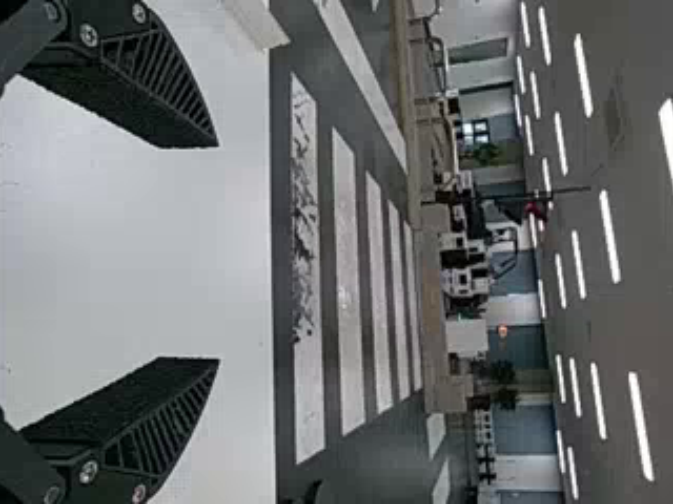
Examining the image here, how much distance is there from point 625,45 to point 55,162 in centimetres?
583.6

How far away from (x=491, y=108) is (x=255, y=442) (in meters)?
15.841

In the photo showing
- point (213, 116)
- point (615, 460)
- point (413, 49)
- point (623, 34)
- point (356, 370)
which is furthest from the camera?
point (413, 49)

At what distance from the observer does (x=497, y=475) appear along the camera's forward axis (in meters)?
13.881

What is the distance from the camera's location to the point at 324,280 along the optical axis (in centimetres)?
304.0

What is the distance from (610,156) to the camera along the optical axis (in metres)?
5.487

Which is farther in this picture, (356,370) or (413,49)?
(413,49)

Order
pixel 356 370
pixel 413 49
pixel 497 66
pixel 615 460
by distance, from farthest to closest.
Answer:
pixel 497 66
pixel 413 49
pixel 615 460
pixel 356 370

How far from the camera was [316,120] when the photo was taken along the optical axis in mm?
3168

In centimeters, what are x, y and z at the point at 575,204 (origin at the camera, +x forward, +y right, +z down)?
(783.0, 427.7, -84.9)

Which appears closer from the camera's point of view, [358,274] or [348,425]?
[348,425]

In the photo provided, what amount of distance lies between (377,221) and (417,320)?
218.1 cm

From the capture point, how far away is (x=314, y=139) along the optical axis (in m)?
3.102

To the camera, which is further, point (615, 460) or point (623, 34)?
point (615, 460)

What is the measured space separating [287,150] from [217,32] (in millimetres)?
2079

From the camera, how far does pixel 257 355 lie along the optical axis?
605 millimetres

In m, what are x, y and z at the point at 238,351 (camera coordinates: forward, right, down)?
(0.562, -0.116, 0.120)

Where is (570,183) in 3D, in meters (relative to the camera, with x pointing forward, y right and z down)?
(8.063, 4.325, -1.263)

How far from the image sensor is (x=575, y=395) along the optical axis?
971.8 centimetres

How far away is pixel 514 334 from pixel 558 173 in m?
6.673

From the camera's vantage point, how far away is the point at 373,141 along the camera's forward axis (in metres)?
4.781

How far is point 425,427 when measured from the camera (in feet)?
20.236

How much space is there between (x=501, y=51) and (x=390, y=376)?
12004mm
